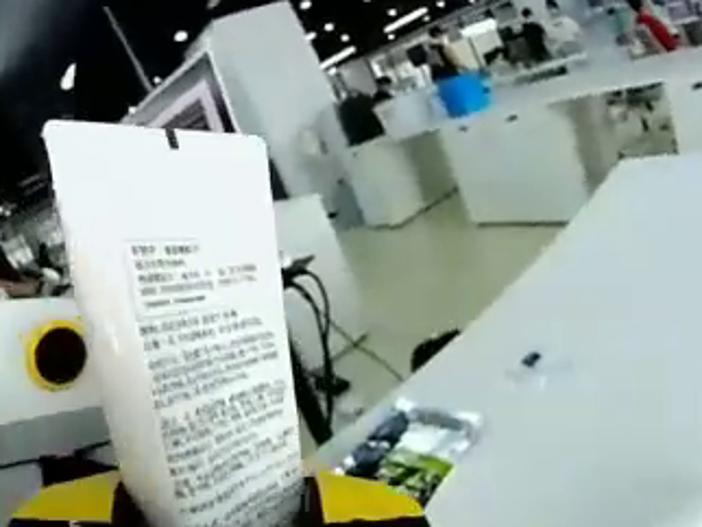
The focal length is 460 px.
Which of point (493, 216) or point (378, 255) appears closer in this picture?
point (493, 216)

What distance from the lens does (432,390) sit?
19.53 inches

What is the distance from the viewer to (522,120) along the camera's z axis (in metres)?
2.541

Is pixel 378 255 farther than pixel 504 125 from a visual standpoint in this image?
Yes

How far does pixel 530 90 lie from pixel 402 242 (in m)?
1.518

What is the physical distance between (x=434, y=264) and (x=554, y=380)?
2.445m

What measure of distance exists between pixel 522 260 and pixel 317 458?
226.7 centimetres

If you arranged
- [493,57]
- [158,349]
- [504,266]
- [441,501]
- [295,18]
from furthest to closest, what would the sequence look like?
[493,57] > [295,18] > [504,266] > [441,501] > [158,349]

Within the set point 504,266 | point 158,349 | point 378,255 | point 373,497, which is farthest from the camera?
point 378,255

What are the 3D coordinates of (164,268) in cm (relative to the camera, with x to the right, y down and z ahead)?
(-3.4, 0.1, 8.1)

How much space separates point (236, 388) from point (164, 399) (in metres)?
0.017

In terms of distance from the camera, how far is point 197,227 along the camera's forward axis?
8.8 cm

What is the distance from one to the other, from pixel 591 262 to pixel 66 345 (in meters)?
0.658

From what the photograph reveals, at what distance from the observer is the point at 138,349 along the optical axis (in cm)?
7.5

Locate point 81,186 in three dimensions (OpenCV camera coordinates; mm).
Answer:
(-46, -14, 69)

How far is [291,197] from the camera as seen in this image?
4601 millimetres

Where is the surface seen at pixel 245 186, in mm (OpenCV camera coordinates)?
(-23, -17, 99)

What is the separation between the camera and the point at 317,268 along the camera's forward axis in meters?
2.070

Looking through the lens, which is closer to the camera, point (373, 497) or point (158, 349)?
point (158, 349)

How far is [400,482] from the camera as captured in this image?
14.99 inches

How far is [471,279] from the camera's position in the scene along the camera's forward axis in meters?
2.490

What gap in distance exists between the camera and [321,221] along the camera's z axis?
2058 mm

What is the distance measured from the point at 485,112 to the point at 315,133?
1.879 meters
